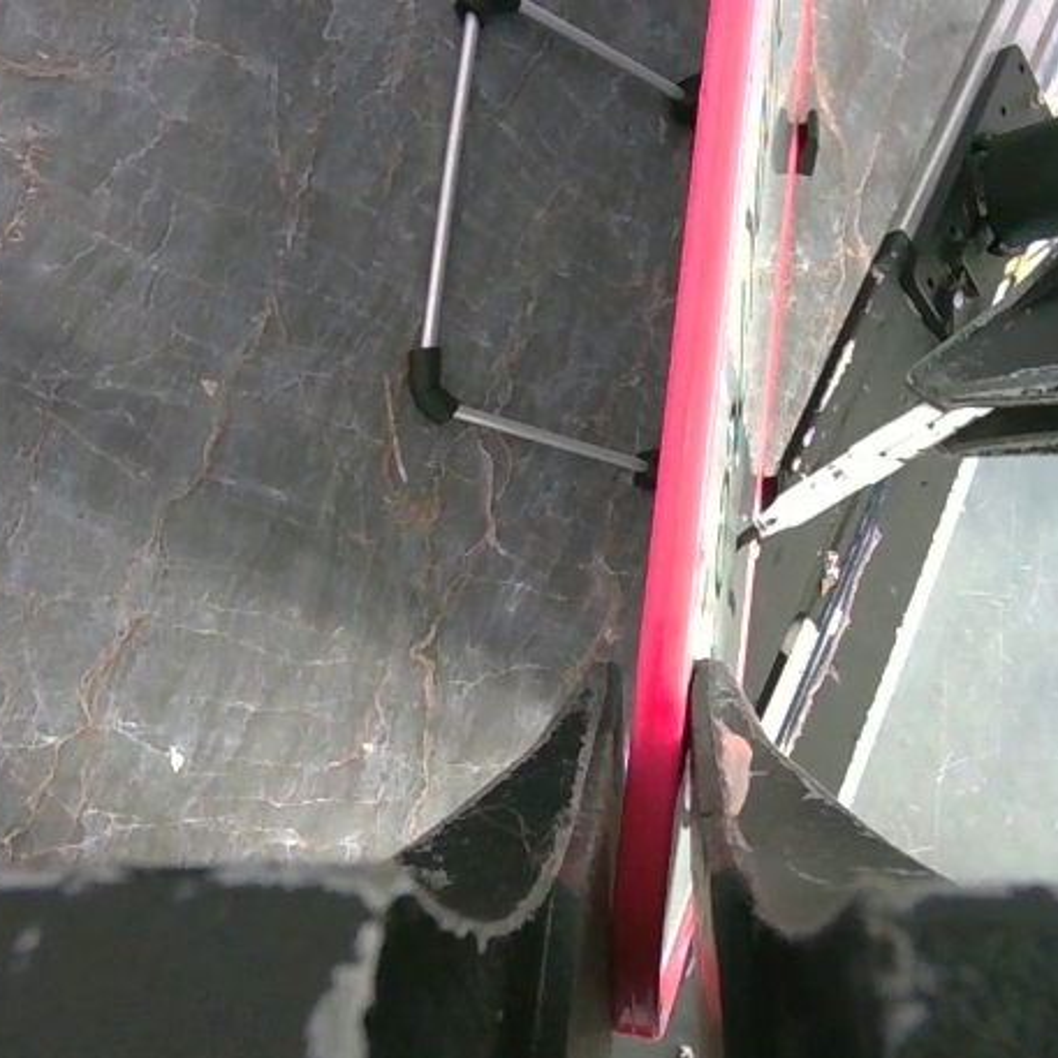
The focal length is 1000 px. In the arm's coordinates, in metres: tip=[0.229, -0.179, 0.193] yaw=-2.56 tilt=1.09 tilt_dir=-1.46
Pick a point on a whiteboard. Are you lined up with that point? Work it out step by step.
Whiteboard: pixel (688, 464)
Spot straight below the gripper: (233, 639)
Error right in the picture ≈ -0.021 m (measured parallel to the ground, though from here the point appears right of the landing spot)
Error up in the picture ≈ 0.028 m
Picture right, in the arm's axes = (cos(yaw), sin(yaw)) = (cos(-2.56), sin(-2.56)) = (-0.836, -0.549)
Picture up, in the arm's axes = (-sin(yaw), cos(yaw)) = (0.549, -0.836)
Move = error right · picture right + error up · picture up = -0.021 · (-0.836, -0.549) + 0.028 · (0.549, -0.836) = (0.033, -0.012) m
Goal = tip + move = (0.229, -0.179) + (0.033, -0.012) = (0.262, -0.191) m
Distance to move = √(0.033² + (-0.012)²) = 0.035 m
Lined up (within 0.02 m)? 0.035 ≥ 0.02, so no
